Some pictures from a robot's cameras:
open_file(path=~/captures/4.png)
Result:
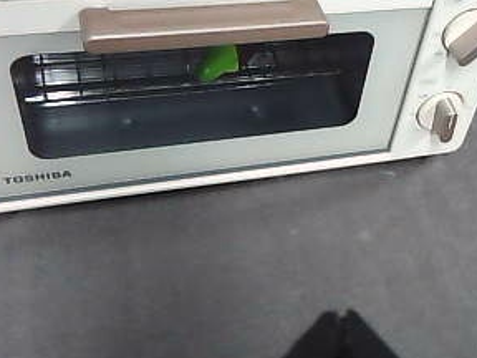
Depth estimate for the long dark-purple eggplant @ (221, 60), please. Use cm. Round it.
49 cm
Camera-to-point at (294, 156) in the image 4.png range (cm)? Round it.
56 cm
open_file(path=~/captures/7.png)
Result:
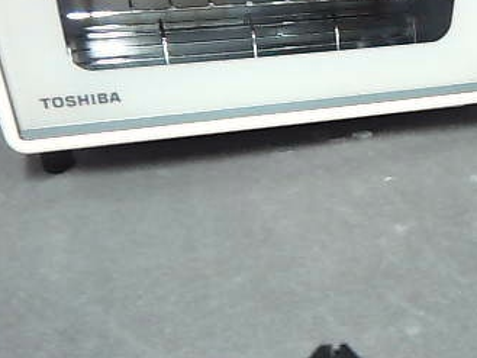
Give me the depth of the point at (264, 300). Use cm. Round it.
31 cm
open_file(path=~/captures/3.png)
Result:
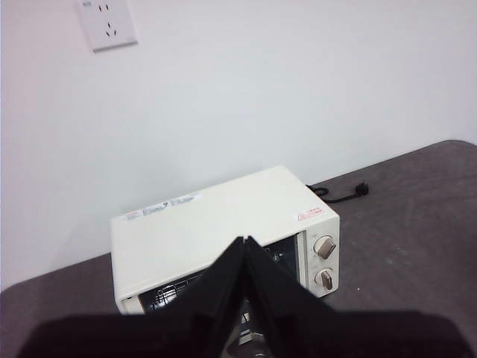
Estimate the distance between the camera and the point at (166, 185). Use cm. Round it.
84 cm
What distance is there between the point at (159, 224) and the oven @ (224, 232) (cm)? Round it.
12 cm
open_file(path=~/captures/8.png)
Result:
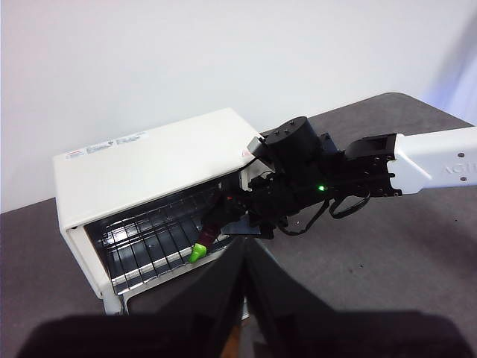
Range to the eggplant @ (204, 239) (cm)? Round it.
57 cm
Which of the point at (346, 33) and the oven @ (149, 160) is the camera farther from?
the point at (346, 33)
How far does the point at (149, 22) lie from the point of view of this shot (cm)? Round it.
73 cm
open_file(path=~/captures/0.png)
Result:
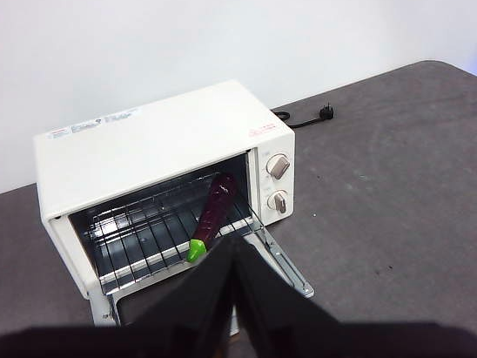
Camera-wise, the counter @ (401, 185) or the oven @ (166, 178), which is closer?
the oven
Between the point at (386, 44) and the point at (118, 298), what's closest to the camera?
the point at (118, 298)
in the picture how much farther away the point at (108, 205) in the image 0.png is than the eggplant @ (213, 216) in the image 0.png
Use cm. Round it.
10 cm
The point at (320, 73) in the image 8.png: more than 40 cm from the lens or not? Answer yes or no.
yes
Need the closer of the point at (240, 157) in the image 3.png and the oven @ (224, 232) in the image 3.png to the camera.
the oven @ (224, 232) in the image 3.png
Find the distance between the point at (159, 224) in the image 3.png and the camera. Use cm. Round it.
59 cm
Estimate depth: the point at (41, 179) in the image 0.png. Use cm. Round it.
53 cm
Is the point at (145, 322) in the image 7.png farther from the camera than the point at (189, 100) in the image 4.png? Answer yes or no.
no
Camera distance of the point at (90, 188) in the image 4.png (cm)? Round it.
54 cm
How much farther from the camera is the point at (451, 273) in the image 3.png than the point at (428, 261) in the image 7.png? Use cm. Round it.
34 cm
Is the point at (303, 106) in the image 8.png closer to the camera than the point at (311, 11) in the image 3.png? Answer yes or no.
no
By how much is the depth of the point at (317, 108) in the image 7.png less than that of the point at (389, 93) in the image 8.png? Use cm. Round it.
76 cm
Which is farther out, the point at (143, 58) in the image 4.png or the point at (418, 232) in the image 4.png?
the point at (418, 232) in the image 4.png
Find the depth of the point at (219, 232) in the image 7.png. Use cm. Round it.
36 cm
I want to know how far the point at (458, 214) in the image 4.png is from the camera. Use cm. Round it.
58 cm
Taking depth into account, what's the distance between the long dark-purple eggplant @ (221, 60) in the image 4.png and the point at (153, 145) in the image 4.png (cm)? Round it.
8 cm
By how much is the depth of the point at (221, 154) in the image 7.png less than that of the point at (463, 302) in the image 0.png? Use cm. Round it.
14 cm
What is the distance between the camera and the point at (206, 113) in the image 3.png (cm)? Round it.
79 cm
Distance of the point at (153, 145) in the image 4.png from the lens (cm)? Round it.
52 cm
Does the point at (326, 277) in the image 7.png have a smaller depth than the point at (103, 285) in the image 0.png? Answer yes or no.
yes
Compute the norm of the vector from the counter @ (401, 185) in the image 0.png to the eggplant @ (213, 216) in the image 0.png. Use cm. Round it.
39 cm
